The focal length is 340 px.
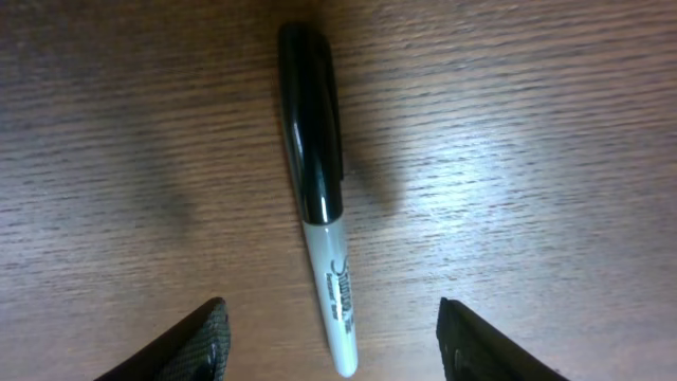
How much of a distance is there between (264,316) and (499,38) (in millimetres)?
122

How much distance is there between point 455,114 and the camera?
0.10m

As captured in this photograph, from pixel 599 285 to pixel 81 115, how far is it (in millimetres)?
187

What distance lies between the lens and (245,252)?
117mm

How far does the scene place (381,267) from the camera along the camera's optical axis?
0.406 feet

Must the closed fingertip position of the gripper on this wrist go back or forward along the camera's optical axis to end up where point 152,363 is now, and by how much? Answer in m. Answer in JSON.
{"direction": "back", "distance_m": 0.035}

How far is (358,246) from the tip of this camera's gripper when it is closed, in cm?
2.9

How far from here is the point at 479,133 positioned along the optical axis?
0.325 feet

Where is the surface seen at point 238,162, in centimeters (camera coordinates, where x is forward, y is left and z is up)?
(10.0, 2.8, 0.8)

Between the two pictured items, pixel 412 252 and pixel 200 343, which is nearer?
pixel 200 343

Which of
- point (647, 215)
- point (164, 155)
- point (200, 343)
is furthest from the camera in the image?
point (647, 215)

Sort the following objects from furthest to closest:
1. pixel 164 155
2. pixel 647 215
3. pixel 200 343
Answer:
pixel 647 215 > pixel 164 155 > pixel 200 343

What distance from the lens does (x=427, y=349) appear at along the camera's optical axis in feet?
0.49

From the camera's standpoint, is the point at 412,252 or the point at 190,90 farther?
the point at 412,252

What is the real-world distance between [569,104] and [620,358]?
5.64 inches

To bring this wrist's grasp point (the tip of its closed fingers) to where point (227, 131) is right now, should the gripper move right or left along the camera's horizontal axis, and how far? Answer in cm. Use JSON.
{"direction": "left", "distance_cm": 2.9}

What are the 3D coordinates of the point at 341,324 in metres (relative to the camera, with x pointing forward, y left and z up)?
(0.125, -0.002, -0.049)

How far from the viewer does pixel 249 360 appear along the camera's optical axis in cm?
14.8

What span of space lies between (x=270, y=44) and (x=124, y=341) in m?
0.13

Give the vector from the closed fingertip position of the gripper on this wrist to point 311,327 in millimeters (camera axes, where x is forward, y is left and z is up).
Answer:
(44, 9, -21)

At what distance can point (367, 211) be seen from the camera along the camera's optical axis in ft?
0.36

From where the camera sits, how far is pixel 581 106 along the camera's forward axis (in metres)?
0.10

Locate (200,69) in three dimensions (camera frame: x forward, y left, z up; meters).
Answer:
(0.086, 0.034, 0.030)

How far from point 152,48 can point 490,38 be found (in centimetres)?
8.3

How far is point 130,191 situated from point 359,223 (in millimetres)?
71

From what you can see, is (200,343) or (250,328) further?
(250,328)

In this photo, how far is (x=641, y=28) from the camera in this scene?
0.09 m
